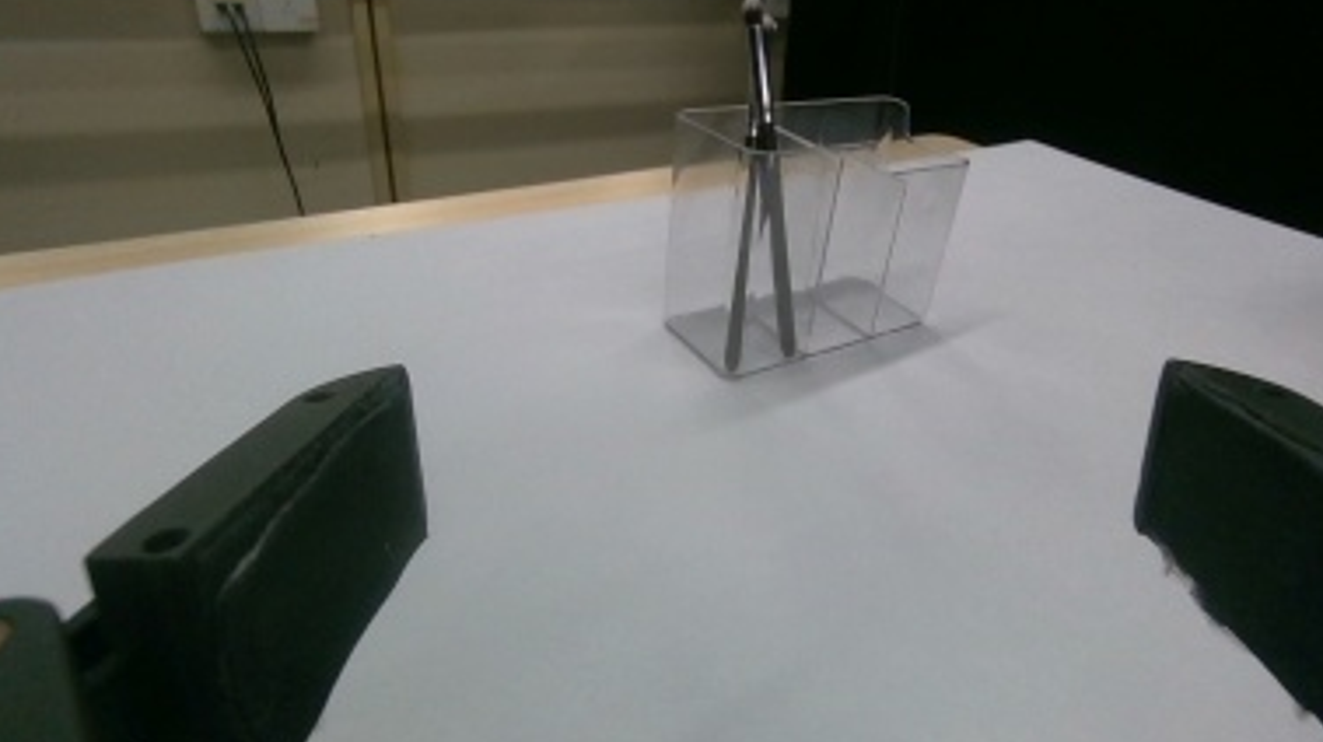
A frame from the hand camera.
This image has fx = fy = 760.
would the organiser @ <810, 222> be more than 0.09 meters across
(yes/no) yes
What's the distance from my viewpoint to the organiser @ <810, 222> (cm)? I'd estimate 30.4 centimeters.
